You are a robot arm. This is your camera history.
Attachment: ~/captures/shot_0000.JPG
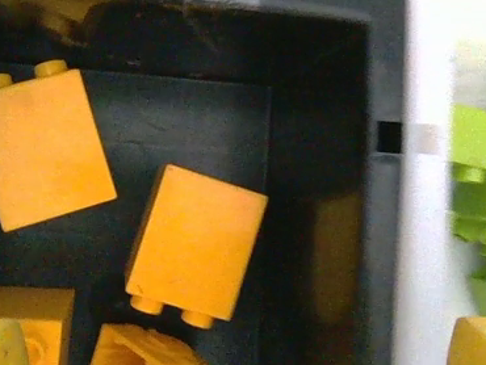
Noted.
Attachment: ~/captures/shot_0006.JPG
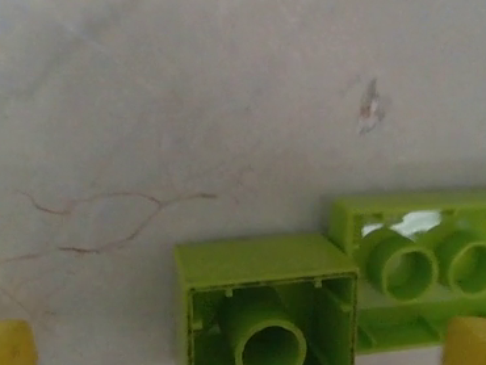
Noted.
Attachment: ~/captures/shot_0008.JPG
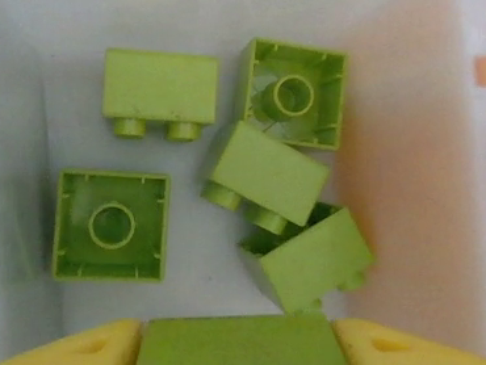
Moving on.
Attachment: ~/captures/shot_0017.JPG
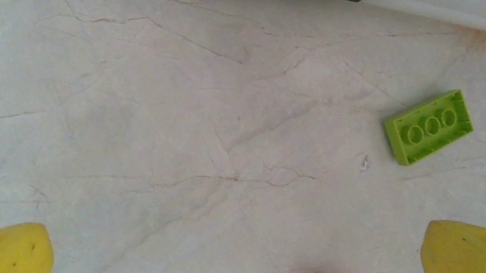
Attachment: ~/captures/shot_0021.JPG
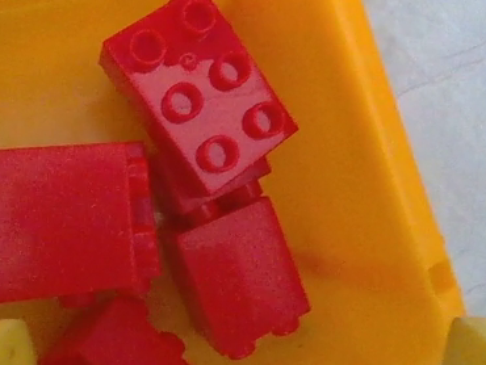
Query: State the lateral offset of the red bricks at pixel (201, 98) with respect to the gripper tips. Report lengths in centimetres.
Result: 0.9 left
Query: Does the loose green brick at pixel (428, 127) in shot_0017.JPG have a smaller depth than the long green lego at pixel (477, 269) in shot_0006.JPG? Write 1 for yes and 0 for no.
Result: 0
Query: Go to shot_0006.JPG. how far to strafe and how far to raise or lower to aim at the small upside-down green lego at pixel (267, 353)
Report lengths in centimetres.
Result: 0.6 right, 0.6 down
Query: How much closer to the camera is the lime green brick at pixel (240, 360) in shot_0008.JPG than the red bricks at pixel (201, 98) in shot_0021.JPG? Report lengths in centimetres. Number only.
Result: 5.6
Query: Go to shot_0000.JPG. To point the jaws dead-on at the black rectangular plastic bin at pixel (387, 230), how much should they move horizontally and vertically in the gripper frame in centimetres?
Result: 3.3 right, 0.7 up
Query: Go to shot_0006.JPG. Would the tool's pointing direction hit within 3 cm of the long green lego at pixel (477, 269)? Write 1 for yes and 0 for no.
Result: 0
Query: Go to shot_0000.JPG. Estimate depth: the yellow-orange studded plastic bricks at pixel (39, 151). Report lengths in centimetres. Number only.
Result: 13.9
